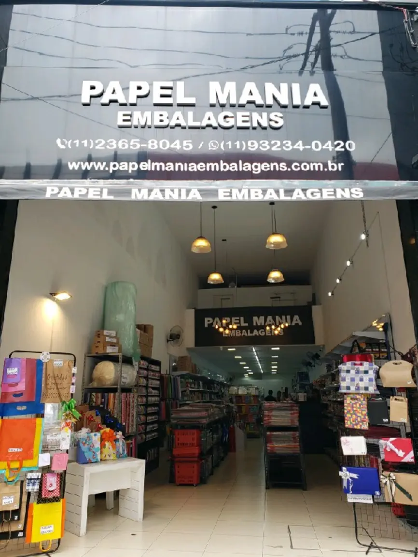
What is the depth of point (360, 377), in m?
3.920
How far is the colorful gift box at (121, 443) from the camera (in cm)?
496.8
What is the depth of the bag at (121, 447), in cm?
496.8
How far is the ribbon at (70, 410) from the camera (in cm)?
475.2
